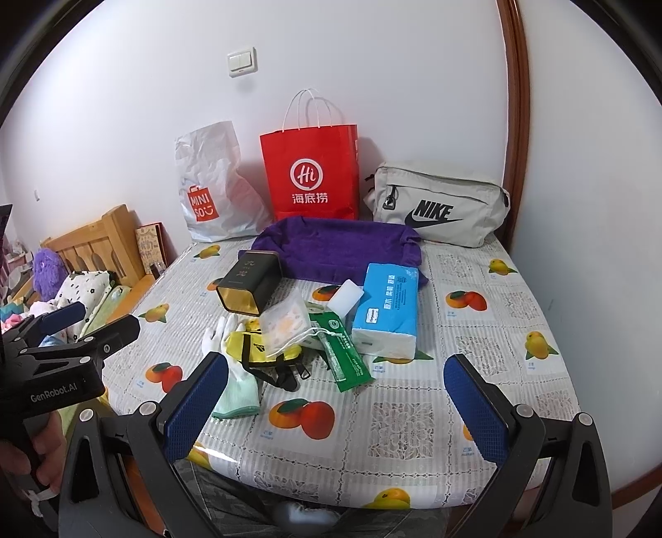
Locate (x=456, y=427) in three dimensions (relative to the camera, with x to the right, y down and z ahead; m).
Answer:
(0.148, 0.179, 0.250)

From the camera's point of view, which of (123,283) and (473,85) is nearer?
(473,85)

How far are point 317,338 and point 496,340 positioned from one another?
0.952 ft

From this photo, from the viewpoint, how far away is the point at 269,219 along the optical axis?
0.708m

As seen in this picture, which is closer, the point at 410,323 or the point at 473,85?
the point at 410,323

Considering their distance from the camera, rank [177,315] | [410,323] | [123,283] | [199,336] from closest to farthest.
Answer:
[410,323] → [199,336] → [177,315] → [123,283]

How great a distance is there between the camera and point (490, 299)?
0.428m

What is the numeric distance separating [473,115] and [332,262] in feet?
1.982

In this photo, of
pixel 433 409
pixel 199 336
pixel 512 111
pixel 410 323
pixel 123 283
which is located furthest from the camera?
pixel 123 283

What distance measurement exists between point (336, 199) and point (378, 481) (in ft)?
1.956

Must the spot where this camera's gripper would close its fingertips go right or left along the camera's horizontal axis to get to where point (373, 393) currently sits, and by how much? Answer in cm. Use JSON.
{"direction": "right", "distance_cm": 4.8}

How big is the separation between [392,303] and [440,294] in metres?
0.149

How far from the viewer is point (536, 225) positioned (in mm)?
551

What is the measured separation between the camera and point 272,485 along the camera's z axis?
0.219 meters

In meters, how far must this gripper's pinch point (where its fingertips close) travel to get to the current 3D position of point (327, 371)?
0.227

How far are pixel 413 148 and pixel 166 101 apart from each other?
846mm

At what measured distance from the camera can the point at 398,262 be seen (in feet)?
1.720

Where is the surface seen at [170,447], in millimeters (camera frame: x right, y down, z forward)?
(-52, 52, 54)

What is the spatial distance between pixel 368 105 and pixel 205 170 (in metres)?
0.465

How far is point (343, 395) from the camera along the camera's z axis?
0.310 m

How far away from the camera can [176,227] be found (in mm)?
861

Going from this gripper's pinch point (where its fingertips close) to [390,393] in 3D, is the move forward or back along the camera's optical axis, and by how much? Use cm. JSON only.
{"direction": "forward", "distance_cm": 17.7}

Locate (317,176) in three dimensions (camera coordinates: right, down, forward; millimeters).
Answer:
(-48, -262, 595)

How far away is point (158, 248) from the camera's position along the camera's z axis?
2.825 feet

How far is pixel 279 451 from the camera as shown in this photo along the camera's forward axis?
24.8 cm

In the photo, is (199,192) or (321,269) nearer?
(321,269)

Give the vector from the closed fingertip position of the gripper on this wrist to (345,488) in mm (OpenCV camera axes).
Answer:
(9, 190, 82)
